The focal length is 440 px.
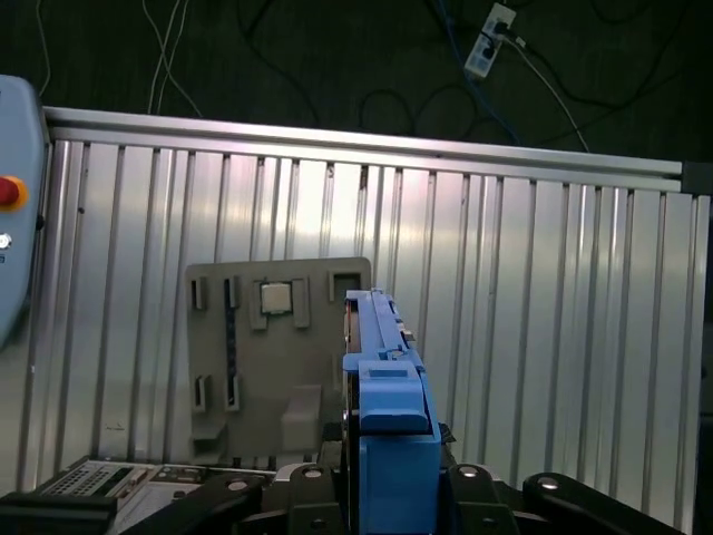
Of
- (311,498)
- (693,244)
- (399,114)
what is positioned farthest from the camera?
(399,114)

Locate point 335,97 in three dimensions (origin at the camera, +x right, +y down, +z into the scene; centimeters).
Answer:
(-5.5, -53.8, 135.5)

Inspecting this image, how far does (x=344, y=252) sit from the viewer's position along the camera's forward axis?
511 millimetres

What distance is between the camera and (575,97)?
55.05 inches

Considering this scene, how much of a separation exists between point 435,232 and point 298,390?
9.42 inches

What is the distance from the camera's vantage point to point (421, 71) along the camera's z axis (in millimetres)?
1368

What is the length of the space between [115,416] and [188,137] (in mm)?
328

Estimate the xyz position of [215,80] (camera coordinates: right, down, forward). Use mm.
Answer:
(-422, -585, 1341)

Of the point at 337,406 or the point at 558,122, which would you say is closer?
the point at 337,406

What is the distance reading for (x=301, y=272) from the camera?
50.1 centimetres

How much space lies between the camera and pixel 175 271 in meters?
0.50

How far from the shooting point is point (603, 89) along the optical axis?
1404 mm

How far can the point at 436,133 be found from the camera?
53.97 inches

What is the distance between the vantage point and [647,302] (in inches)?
20.56

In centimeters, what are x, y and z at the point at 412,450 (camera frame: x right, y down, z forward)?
(1.5, 4.6, 11.3)

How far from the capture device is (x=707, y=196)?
1.732ft

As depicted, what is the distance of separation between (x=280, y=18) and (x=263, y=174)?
42.59 inches

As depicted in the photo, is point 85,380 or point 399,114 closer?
point 85,380

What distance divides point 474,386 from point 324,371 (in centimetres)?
17.4

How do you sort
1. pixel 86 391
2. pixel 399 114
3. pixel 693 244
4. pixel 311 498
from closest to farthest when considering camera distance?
1. pixel 311 498
2. pixel 86 391
3. pixel 693 244
4. pixel 399 114

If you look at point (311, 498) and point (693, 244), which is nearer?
point (311, 498)

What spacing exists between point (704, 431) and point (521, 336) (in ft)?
0.83

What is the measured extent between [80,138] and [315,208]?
0.28 metres
